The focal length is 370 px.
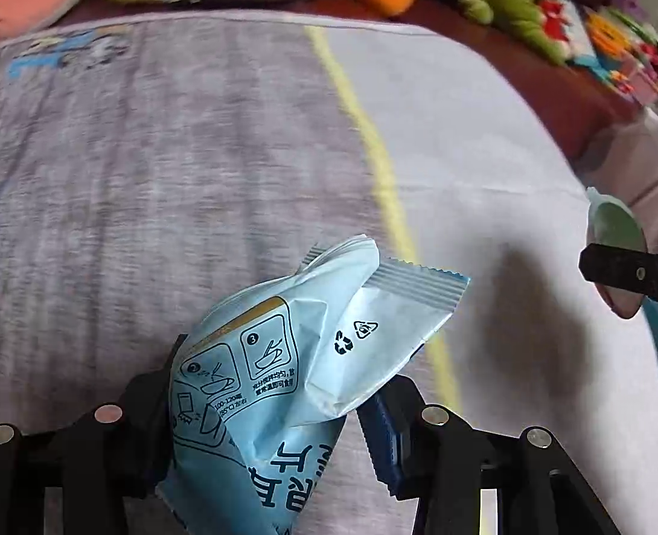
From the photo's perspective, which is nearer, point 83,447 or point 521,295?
point 83,447

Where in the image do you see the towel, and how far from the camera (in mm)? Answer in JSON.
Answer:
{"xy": [99, 199], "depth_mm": 178}

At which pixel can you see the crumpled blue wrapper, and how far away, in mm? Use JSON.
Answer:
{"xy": [280, 374], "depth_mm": 82}

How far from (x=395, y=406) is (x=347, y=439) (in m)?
0.08

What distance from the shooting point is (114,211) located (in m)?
0.18

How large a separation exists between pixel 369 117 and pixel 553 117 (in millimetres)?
524

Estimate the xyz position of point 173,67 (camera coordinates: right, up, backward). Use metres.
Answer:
(-0.120, 0.161, -0.248)

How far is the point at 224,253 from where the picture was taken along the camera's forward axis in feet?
0.60

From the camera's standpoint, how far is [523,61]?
633 mm

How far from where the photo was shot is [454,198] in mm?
244

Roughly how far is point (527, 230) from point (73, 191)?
0.31m

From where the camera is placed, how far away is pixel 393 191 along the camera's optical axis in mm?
233

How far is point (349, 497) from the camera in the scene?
0.466 feet

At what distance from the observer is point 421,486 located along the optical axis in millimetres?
68

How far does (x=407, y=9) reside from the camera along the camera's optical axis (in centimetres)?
65.2

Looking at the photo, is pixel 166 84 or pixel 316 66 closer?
pixel 166 84

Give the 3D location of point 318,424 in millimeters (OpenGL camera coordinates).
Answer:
(-2, -38, -85)

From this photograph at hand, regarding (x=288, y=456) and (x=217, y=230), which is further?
(x=217, y=230)

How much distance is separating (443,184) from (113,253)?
213mm
